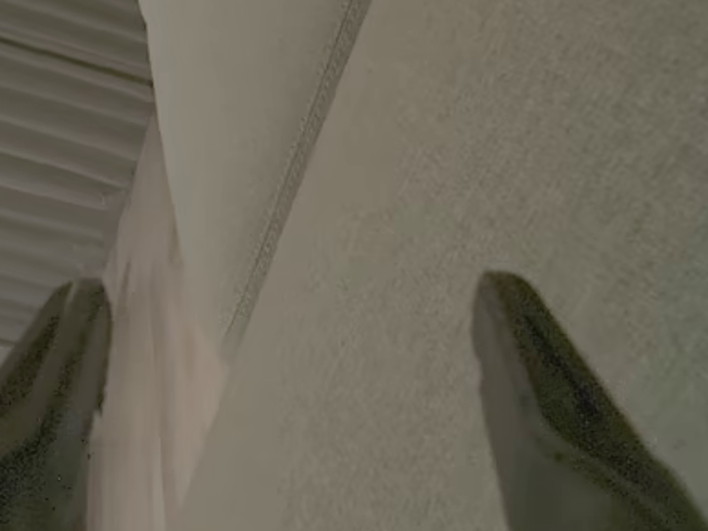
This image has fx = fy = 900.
**Question:** Find the distance between the point at <411, 382> and the camera. No need to be exact.
**Answer:** Approximately 26 centimeters.

**Question:** Depth to the point at <280, 68>, please. No need to be exact.
**Answer:** About 62 centimeters from the camera.

**Question:** Let me know the depth of the point at <528, 41>. No need to be exact.
**Answer:** Its depth is about 24 centimeters.

**Question:** The point at <497, 95> is how far from the camera? No need to be exact.
**Answer:** Somewhere near 25 centimeters.

**Question:** distance from camera to the point at <648, 8>? No need to be exact.
**Answer:** Looks like 20 centimeters.

**Question:** How far is the point at <528, 41> located from the point at <648, 8>? No need to be exact.
**Answer:** Around 5 centimeters, point to point.

**Question:** Please tell me the depth of the point at <531, 101> as seen from the camera. No need to be exact.
**Answer:** 24 centimeters or so.

**Question:** What depth does the camera see the point at <150, 395> at? No need to be exact.
**Answer:** Around 248 centimeters.

